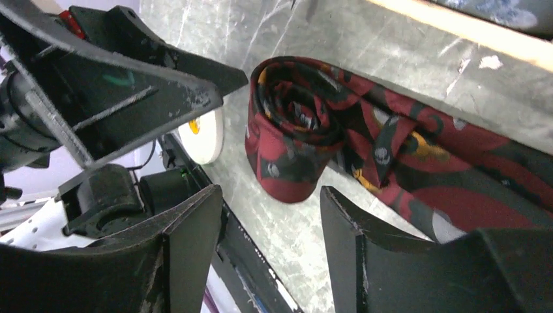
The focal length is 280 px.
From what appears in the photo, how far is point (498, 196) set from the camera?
0.12 metres

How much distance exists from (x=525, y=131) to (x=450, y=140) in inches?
1.13

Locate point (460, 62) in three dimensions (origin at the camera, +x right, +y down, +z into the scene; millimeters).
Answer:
(87, -45, 136)

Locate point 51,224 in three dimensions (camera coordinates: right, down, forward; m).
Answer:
(-0.261, 0.079, 0.317)

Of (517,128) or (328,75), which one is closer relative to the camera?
(517,128)

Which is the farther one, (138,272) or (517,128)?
(517,128)

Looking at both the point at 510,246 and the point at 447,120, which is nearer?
the point at 510,246

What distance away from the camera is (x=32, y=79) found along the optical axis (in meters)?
0.14

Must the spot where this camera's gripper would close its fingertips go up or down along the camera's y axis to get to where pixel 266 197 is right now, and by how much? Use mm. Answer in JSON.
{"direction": "down", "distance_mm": 24}

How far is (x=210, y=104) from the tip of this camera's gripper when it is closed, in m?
0.06

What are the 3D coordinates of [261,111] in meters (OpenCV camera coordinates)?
(-0.012, -0.025, 0.163)

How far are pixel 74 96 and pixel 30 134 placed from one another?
0.07 meters

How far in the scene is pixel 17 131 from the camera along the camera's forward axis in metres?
0.19

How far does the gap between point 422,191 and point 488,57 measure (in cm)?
6.9

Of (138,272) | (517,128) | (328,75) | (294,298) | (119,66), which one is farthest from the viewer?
(294,298)

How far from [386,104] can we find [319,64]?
0.189 ft

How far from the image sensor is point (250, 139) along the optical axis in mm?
185

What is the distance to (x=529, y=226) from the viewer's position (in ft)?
0.38

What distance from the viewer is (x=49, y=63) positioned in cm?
15.0

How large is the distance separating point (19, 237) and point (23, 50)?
278mm

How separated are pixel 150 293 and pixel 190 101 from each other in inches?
4.45

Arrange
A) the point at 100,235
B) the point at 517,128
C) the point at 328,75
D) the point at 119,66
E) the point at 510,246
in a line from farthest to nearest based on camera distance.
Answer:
the point at 100,235 > the point at 328,75 > the point at 119,66 > the point at 517,128 > the point at 510,246

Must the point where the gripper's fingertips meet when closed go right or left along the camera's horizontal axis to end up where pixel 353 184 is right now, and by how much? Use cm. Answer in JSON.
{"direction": "right", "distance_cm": 5.6}

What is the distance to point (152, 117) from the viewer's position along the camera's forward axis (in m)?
0.16

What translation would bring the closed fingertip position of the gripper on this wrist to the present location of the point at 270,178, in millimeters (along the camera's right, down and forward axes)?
(-1, -4, 23)

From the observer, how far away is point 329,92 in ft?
0.61

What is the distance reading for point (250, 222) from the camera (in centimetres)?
32.3
